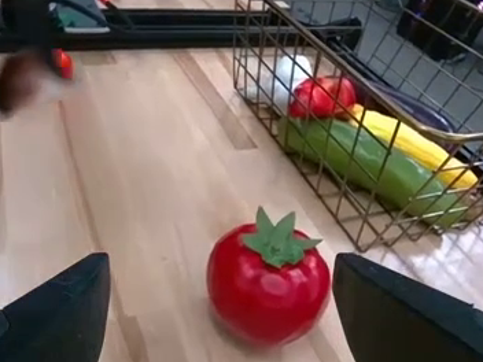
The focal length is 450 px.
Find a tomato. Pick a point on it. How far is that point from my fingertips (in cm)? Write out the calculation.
Where the fingertips would meet: at (233, 277), depth ≈ 10.9 cm
Tomato: at (268, 274), depth ≈ 22.7 cm
Ahead = object depth - fingertip depth = 22.7 - 10.9 = 11.8 cm
Right of the fingertips ≈ 2.9 cm
Down from the fingertips ≈ 1.9 cm
Distance = √(ahead² + right² + down²) = √(11.8² + 2.9² + 1.9²) = 12.3 cm
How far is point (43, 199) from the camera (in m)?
0.326
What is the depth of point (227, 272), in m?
0.237
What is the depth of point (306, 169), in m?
0.396
